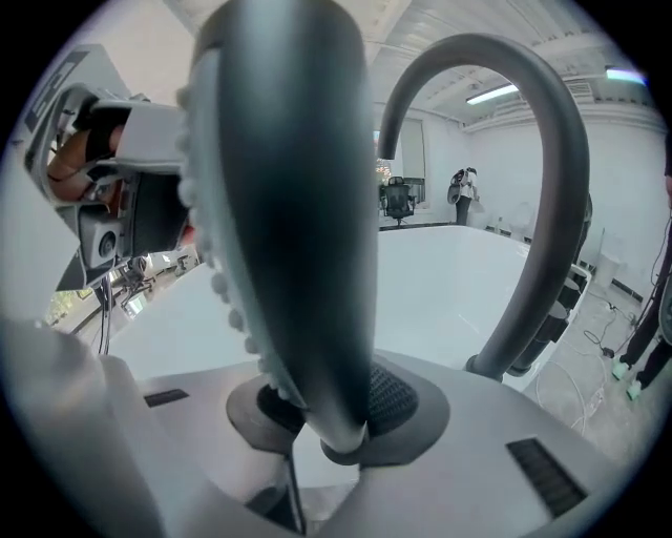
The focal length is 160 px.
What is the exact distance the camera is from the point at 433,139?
269.0 centimetres

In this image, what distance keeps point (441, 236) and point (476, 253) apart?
0.717ft

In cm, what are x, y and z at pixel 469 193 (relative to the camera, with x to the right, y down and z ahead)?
(277.2, -163.7, 259.9)

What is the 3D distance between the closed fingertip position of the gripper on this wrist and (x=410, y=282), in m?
0.805

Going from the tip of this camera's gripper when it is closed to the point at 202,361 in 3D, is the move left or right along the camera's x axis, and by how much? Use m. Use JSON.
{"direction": "left", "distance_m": 0.814}

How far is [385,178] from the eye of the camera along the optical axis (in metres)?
3.088

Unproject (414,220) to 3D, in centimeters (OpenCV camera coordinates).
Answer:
(178.2, -120.8, 346.3)

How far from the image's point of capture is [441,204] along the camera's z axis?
3352 millimetres

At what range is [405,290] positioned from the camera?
0.820 meters

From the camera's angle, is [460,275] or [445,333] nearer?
[445,333]

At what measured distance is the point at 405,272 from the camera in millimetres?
795

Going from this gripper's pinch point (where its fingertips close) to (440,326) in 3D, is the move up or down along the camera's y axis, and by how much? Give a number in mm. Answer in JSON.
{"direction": "down", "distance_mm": 244}

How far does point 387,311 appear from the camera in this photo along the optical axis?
32.50 inches

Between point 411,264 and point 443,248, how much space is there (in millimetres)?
232

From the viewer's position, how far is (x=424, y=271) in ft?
2.653

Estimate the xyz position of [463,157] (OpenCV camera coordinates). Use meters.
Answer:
(3.124, -2.863, 2.847)

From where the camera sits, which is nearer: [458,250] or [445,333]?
[445,333]

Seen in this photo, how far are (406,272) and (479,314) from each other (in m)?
0.458

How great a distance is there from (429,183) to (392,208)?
1.296 meters

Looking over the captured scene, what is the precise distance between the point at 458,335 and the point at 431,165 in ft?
12.817

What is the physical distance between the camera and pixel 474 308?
0.689m

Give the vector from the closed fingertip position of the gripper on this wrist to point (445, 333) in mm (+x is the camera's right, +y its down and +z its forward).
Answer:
(556, 270, 589)

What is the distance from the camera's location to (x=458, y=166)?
2.956m

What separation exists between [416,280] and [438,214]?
3.643 m
